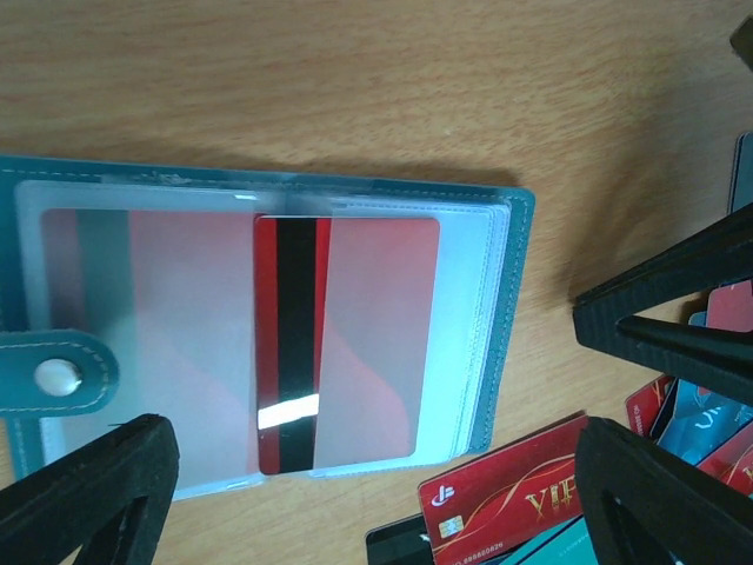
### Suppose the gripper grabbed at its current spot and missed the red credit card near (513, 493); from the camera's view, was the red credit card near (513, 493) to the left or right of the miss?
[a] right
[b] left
a

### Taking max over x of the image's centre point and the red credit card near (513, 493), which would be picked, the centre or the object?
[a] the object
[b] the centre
a

